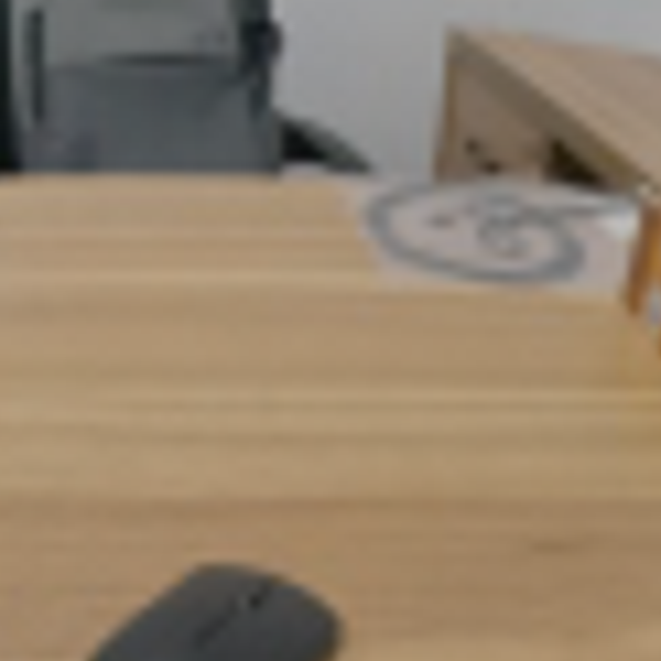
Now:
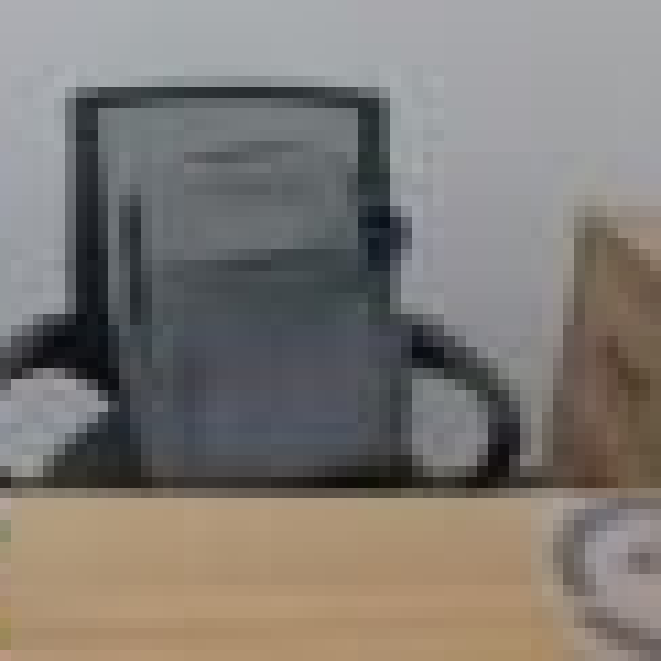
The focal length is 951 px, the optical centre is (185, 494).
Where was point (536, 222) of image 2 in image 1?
[419, 55]
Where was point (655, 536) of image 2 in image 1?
[457, 208]
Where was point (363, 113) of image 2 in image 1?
out of view
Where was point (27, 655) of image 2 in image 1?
out of view
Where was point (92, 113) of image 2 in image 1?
out of view
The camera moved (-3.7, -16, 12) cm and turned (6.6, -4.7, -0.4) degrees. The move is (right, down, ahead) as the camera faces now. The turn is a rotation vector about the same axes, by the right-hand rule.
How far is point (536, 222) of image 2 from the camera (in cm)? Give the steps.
Same point in image 1: (419, 55)
Lens distortion: too large to triangulate
Depth ≈ 159.0 cm
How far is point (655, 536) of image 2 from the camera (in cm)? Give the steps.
Same point in image 1: (457, 208)
Lens distortion: too large to triangulate
Depth ≈ 54.3 cm
